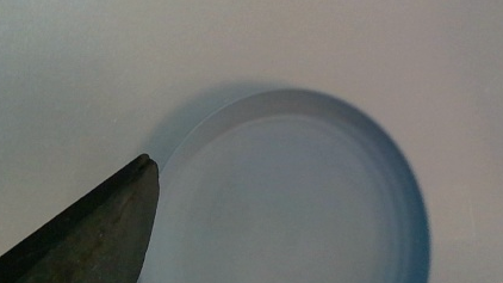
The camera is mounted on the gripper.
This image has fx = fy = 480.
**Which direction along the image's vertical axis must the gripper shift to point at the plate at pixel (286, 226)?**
Down.

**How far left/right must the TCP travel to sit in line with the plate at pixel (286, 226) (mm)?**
Left 23 mm.

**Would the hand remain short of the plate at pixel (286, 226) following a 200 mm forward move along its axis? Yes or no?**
No.

